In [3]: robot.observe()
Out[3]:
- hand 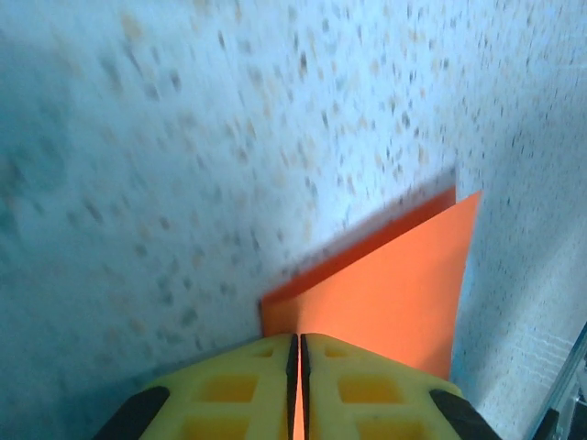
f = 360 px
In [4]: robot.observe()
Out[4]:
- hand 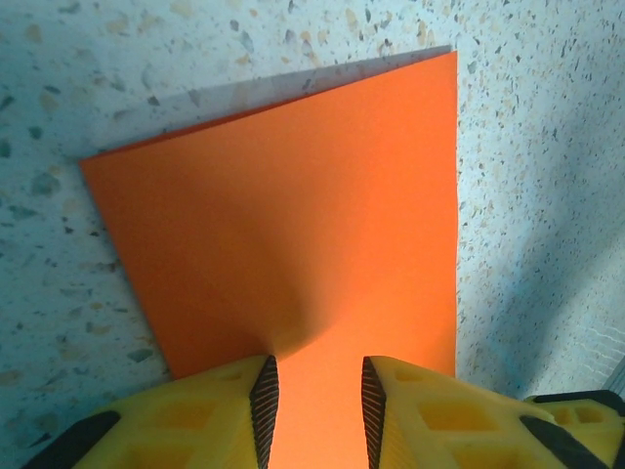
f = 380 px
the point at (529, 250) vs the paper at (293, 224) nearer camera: The paper at (293, 224).
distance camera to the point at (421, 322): 0.132 meters.
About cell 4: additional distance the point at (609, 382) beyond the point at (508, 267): 0.238 meters.
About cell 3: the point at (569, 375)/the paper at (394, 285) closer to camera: The paper at (394, 285).
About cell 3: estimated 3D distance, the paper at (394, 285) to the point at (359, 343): 0.023 meters.
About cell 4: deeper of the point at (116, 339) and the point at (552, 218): The point at (552, 218).
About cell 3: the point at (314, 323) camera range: 0.097 meters.
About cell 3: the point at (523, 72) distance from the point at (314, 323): 0.155 meters.
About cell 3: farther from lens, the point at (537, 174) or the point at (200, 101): The point at (537, 174).
